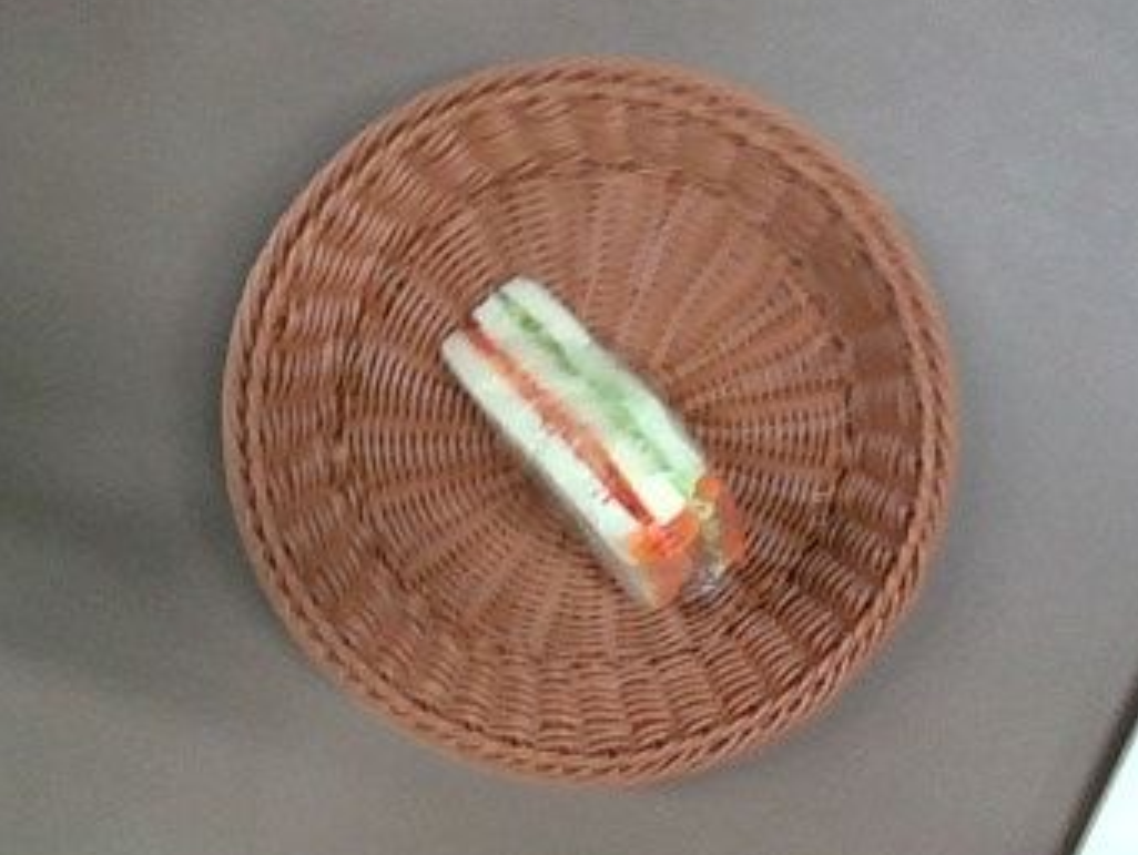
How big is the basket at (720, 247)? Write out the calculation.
Actual size ≈ 28.9 cm
Edge pixels: (224, 422), (953, 422)
Size in pixels = 953 - 224 = 729 px
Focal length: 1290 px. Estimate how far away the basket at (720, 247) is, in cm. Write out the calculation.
Depth = focal length · actual size / size in pixels = 1290 · 28.9 / 729 = 51.1 cm
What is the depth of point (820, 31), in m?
0.529
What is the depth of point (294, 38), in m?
0.530
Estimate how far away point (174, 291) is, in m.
0.554
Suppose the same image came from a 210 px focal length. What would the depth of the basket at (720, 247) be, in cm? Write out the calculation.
Depth = focal length · actual size / size in pixels = 210 · 28.9 / 729 = 8.3 cm
